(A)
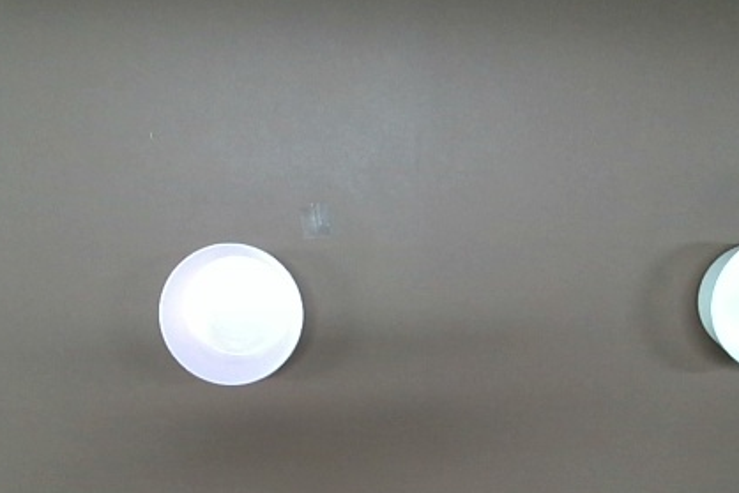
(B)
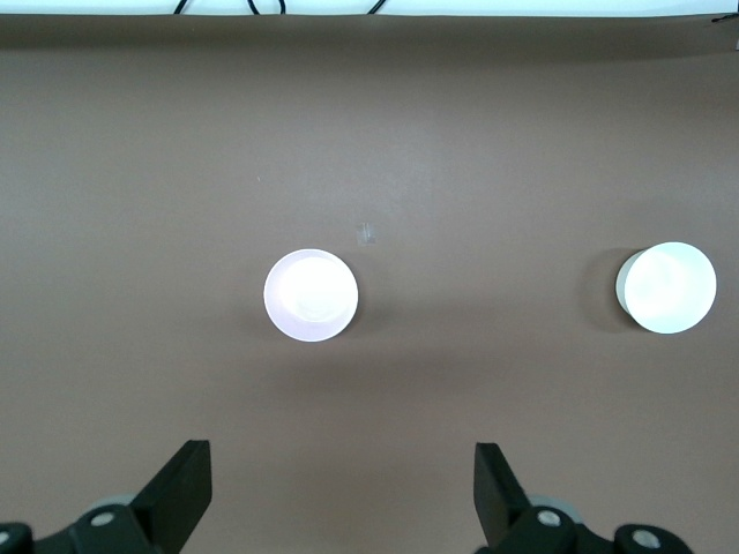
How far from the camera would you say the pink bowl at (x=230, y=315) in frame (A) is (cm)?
60.7

